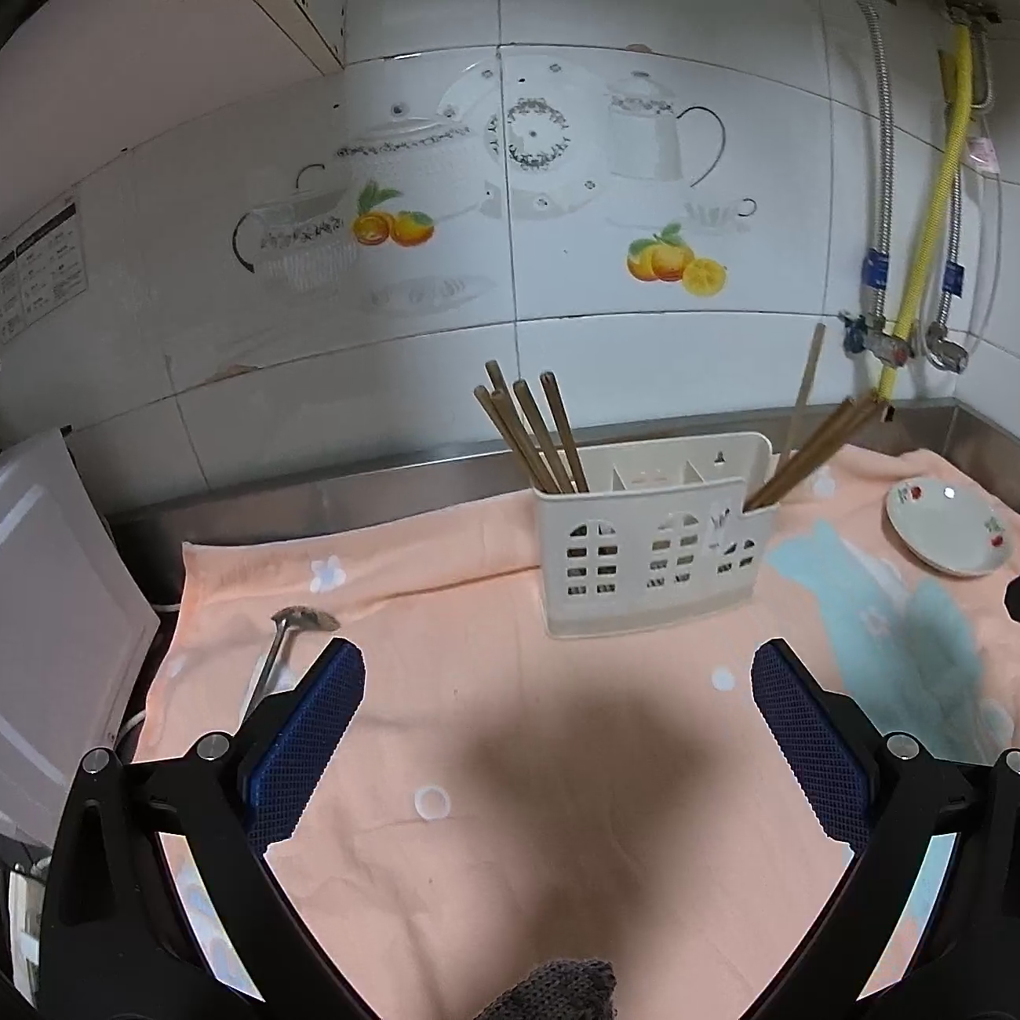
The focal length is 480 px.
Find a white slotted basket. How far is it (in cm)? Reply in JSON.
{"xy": [660, 543], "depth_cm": 34.7}
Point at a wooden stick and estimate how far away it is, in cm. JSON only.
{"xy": [529, 405], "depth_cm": 25.2}
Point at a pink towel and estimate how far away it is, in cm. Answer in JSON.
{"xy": [621, 802], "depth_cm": 27.2}
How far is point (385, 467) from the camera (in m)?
0.42
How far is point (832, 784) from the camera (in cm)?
6.5
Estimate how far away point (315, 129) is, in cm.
25.6
